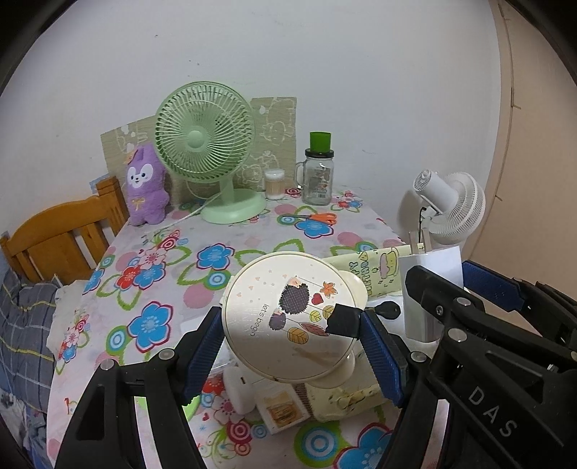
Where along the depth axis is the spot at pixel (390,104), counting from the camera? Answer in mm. 560 millimeters.
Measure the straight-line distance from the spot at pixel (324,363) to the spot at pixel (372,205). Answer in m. 0.783 meters.
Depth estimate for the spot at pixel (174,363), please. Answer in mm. 68 millimeters.
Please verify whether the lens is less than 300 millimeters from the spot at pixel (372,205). No.
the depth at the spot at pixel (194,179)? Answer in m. 0.425 meters.
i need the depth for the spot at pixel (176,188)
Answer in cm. 58.9 centimeters.
